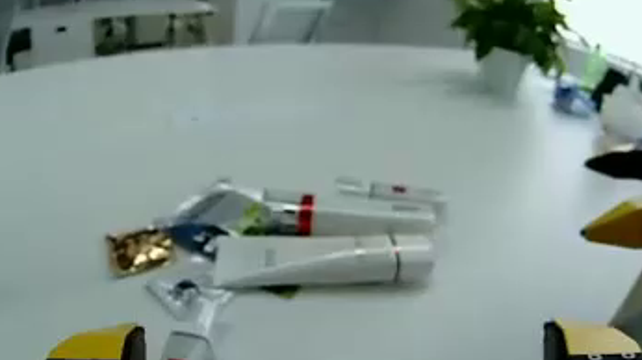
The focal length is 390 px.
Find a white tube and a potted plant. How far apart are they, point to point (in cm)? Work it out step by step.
White tube: at (247, 260), depth ~ 32.1 cm
Potted plant: at (511, 21), depth ~ 92.4 cm
Gap in the image plane ~ 71.0 cm
Depth gap = 92.4 - 32.1 = 60.3 cm
Distance = sqrt(gap in the image plane**2 + depth gap**2) = sqrt(71.0**2 + 60.3**2) = 93.2 cm
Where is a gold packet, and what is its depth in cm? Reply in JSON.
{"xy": [136, 251], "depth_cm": 32.2}
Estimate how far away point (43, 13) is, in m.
1.99
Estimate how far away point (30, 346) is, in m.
0.20
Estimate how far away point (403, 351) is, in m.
0.27
